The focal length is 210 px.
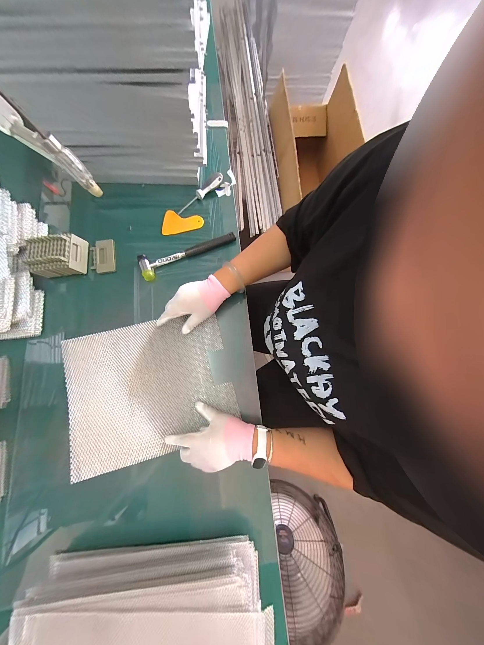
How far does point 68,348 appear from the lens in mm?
436

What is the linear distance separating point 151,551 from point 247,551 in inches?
6.84

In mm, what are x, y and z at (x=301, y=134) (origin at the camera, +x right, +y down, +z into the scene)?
(253, -795, 872)

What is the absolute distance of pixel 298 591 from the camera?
678 mm

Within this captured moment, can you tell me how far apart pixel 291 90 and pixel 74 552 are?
1873 mm

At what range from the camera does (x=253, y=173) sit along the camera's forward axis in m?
0.846

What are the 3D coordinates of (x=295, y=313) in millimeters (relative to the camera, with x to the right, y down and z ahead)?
(82, -14, 317)

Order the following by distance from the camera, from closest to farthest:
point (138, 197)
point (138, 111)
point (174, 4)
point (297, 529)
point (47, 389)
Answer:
point (174, 4), point (138, 111), point (47, 389), point (138, 197), point (297, 529)

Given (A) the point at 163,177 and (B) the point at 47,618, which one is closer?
(B) the point at 47,618

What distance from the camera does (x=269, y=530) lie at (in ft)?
1.401

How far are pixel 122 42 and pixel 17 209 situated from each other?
401 millimetres

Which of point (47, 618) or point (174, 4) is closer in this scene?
point (174, 4)

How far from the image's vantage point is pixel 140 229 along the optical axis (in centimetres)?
73.5

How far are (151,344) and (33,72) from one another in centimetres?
48.2

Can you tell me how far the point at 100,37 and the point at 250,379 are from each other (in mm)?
648

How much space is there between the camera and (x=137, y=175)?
0.532m

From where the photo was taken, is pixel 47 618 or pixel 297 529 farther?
pixel 297 529

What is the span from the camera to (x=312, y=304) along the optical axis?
0.298 meters

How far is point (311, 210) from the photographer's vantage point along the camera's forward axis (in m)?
0.301

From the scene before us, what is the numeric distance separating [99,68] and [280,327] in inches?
19.68

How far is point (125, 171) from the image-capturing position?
521 mm

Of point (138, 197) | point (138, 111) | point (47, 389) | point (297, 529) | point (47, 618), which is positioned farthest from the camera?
point (297, 529)

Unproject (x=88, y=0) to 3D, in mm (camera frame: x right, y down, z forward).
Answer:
(-196, -411, 263)
